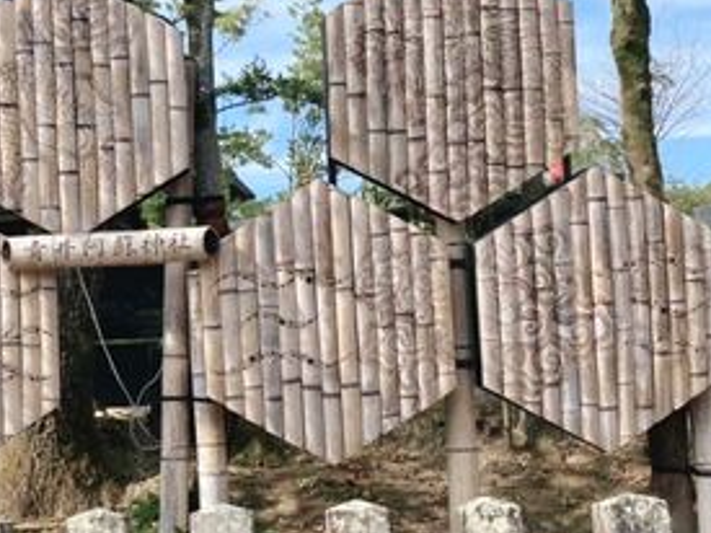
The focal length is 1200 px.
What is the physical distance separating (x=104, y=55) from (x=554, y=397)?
231 centimetres

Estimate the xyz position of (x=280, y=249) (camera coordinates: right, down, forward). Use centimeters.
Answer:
(-31, -7, 489)

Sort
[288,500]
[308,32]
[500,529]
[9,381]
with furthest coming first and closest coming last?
1. [308,32]
2. [288,500]
3. [9,381]
4. [500,529]

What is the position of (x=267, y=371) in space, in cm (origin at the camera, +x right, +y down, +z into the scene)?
(-35, 42, 482)

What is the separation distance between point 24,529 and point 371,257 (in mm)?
2771

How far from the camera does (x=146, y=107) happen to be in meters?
4.93

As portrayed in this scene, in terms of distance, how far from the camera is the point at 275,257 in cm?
488

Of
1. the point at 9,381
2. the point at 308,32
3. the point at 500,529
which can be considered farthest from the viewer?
the point at 308,32

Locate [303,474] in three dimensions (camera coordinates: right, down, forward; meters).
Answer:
(-0.35, 1.40, 8.09)

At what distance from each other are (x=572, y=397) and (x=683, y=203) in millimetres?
16175

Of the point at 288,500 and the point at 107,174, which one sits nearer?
the point at 107,174

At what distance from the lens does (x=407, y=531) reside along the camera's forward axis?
23.0 feet

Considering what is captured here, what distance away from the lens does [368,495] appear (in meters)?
7.77

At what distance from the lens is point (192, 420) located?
196 inches

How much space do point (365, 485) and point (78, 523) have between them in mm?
4850

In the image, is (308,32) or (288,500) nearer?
(288,500)

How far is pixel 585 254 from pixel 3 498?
3.84 meters

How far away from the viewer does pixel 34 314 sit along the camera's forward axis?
4.75 meters

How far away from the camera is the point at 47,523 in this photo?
6649 mm

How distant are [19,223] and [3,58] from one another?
1.28 metres

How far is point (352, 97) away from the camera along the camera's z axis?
199 inches

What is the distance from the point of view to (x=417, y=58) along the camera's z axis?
5.12 meters

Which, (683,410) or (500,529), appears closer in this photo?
(500,529)
